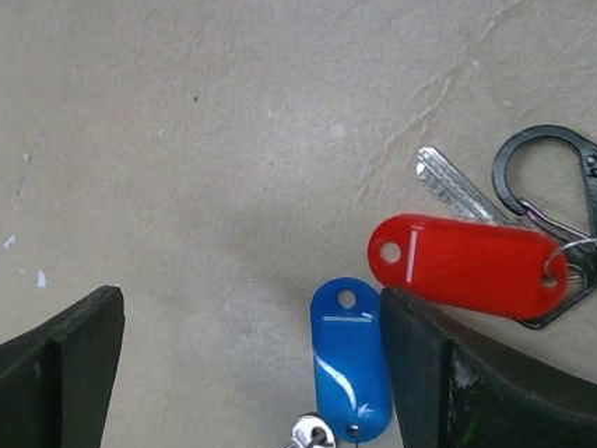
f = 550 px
Question: Does the red-tagged key at (459,263) come in wider than 5 centimetres? Answer yes or no.
Answer: no

Question: Camera directions only: what left/right, up/down and forward/back move takes the small silver key at (306,427) to the red-tagged key at (459,263)? Give it in cm. Positive means right and up and forward.
Answer: (+3.6, +5.2, -3.2)

Question: Moving the red-tagged key at (459,263) toward the blue tag: is that a move to the left or to the right in this view?
Answer: left

Question: The red-tagged key at (459,263) remains still. In the picture, must the blue tag travel down or up to get to it?
Answer: up

